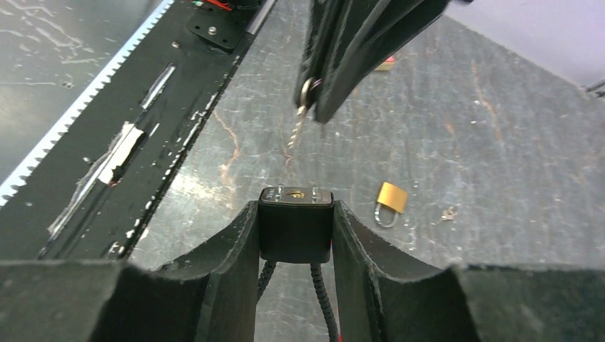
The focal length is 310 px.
Quick one: is the lock near <392, 199> under 2 cm wide? Write 1 for yes and 0 for no.

0

Find the depth of the small black padlock. Give it in cm. Roughly is fine.

13 cm

How long do you think the lock near <392, 199> is (cm)? Roughly is fine.

6 cm

Find the real distance, not the image one, between the small black padlock near <295, 208> and the lock near <392, 199>. Give it in cm. Roughly is fine.

29 cm

What's the depth of the lock near <392, 199> in this frame (cm)? Roughly is fine.

40 cm

